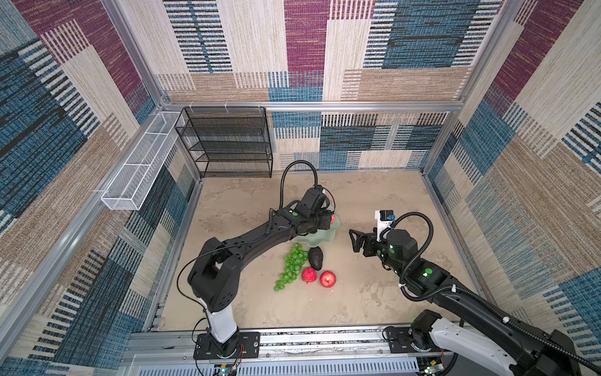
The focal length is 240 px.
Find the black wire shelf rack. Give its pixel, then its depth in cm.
(223, 142), 113.0 cm
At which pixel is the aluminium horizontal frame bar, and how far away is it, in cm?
(354, 104), 100.8 cm
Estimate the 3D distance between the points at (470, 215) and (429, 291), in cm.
57.6
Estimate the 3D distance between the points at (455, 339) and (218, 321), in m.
0.575
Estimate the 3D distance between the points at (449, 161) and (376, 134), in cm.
34.8
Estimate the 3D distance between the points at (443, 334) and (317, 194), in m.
0.484
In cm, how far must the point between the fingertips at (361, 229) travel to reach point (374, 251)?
11.1
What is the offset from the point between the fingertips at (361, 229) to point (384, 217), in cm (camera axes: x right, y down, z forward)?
3.5, -5.3, -12.0
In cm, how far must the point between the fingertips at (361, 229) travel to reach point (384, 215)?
13.9
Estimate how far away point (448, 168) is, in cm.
109.6
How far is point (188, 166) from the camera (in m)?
1.182
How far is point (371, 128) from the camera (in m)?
1.094
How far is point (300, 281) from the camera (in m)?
0.867
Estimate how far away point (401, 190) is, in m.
1.155
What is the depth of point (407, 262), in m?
0.580
